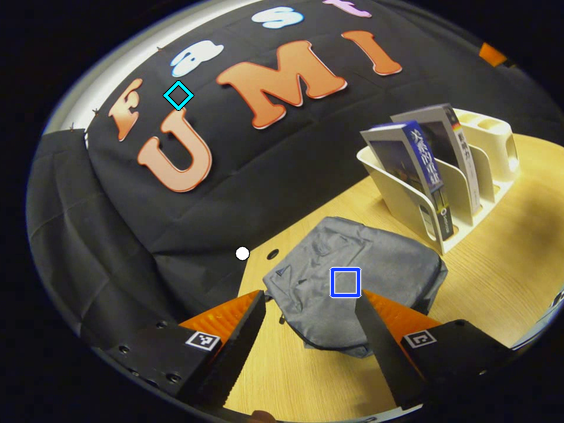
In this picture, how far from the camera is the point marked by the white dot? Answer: About 87.6 cm.
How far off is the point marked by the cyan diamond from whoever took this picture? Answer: About 53.3 cm.
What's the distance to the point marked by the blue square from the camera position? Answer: About 33.0 cm.
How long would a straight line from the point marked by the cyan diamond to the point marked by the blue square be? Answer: About 90.8 cm.
